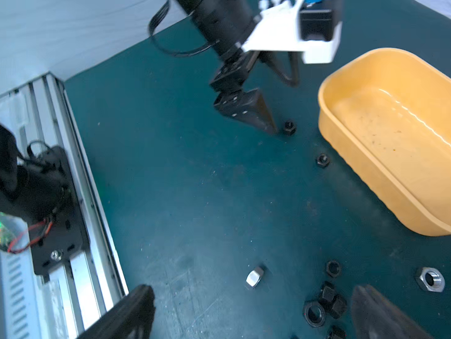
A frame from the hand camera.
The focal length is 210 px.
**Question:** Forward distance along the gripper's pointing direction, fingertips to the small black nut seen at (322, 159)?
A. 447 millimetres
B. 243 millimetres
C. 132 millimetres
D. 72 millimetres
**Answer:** B

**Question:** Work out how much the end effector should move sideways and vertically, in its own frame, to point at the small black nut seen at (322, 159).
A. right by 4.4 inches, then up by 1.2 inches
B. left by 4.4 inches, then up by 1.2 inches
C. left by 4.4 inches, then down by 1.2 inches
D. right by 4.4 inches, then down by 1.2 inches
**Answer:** D

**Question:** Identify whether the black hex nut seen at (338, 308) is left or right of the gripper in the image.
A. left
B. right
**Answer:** B

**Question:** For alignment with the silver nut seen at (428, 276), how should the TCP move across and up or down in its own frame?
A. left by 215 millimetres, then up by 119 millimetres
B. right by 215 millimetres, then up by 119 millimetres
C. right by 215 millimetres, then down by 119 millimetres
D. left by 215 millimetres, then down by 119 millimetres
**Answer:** C

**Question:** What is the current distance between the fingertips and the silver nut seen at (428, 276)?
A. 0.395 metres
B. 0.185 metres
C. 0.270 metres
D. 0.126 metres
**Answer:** C

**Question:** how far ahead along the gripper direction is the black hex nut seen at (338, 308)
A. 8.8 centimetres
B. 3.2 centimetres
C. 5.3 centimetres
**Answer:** A

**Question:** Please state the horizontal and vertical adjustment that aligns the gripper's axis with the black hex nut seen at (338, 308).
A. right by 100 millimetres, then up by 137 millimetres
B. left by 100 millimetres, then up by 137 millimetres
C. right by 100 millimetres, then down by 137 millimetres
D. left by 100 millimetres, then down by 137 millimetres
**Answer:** C

